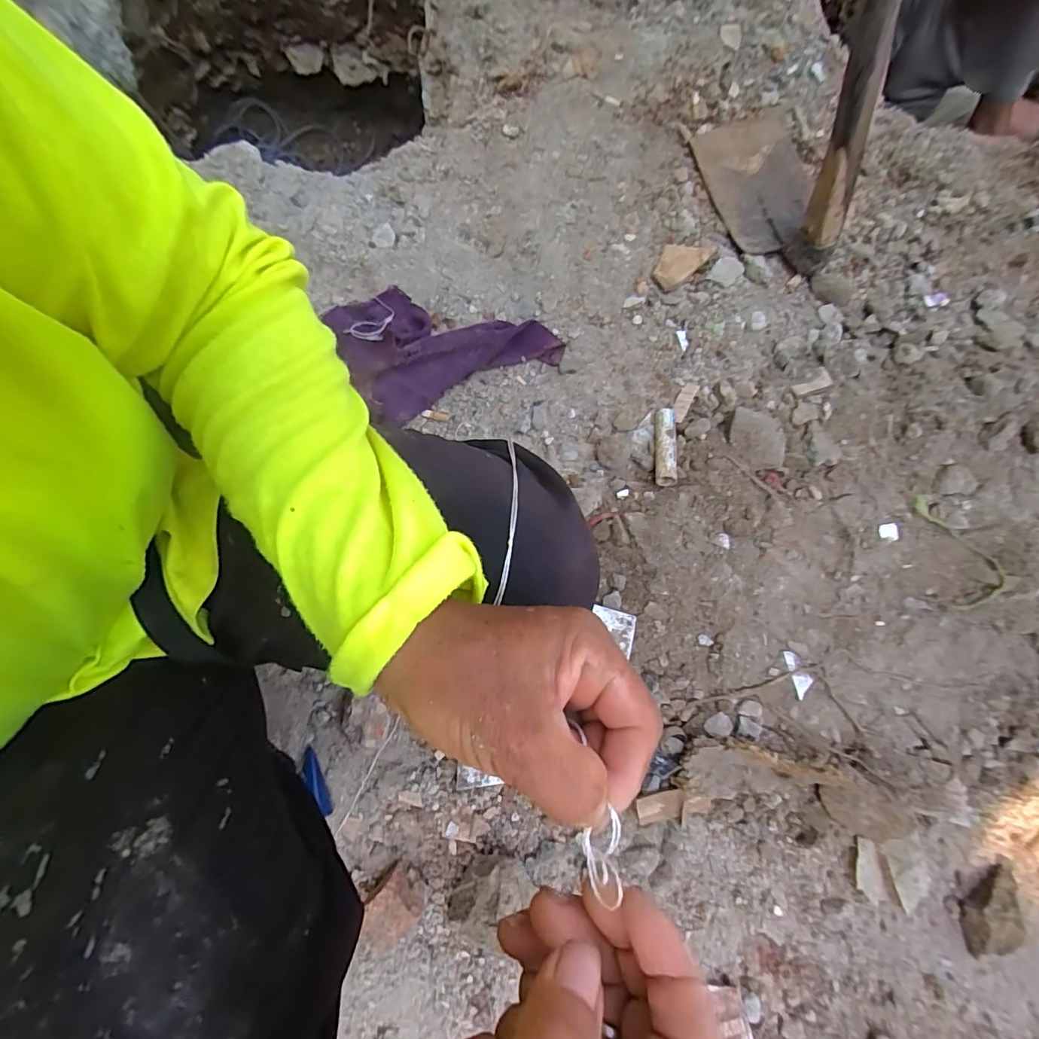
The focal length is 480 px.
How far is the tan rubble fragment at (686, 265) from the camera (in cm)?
71.5
